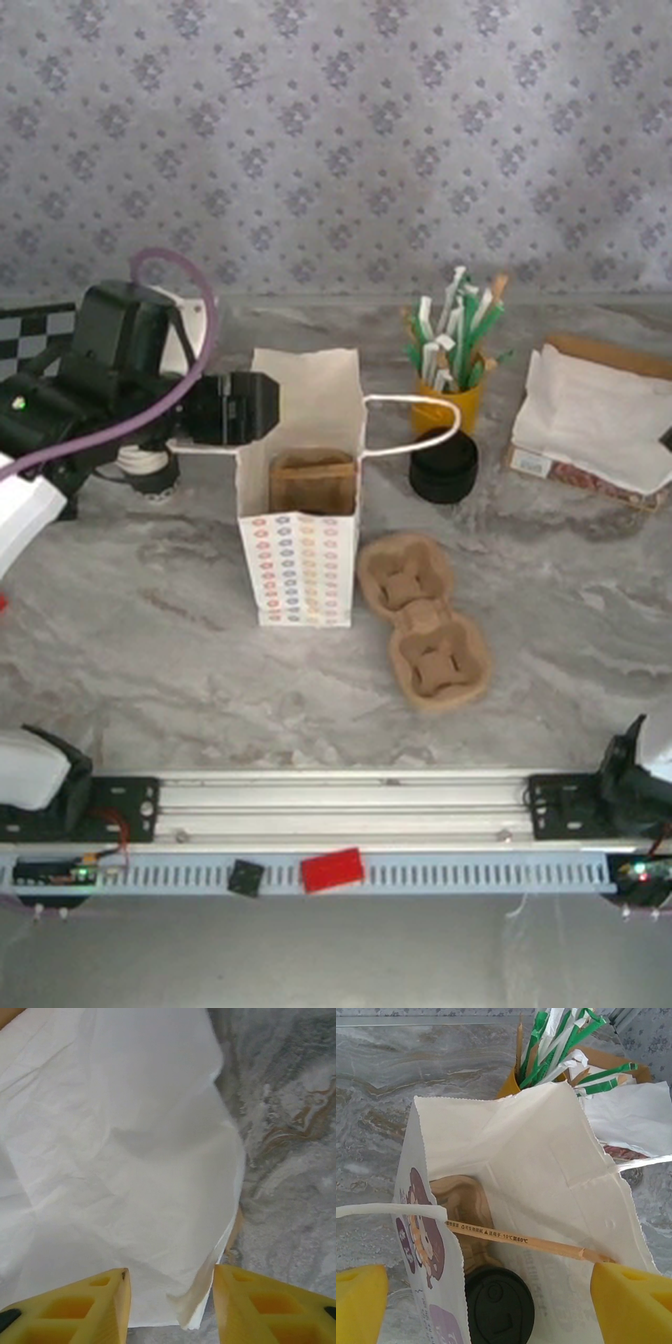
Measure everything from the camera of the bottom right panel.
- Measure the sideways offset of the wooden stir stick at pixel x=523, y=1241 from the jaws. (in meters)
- 0.031 meters right.
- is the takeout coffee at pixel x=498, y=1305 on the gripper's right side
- Yep.
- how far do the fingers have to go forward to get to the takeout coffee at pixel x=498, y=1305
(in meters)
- 0.115 meters.
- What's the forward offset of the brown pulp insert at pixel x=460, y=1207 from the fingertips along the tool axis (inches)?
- 9.5 inches.
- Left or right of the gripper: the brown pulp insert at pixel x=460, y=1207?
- Left.
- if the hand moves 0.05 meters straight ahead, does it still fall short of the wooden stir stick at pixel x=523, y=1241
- Yep.
